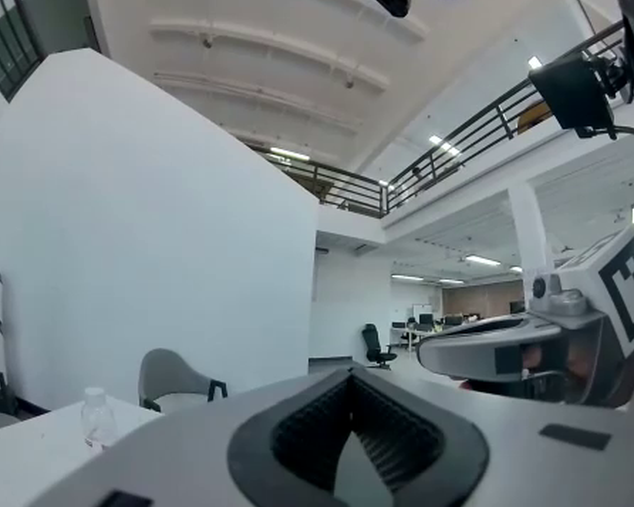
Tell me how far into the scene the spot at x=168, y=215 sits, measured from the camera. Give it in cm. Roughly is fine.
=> The depth is 135 centimeters.
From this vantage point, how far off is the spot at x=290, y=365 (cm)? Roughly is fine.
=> 143 centimeters, roughly.
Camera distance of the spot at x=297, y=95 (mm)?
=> Maybe 4584 millimeters.
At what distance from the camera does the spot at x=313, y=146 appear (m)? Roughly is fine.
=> Somewhere near 6.25 meters.
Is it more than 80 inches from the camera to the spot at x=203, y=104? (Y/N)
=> Y.
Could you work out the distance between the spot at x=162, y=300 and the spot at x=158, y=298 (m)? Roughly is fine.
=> Approximately 0.03 meters.
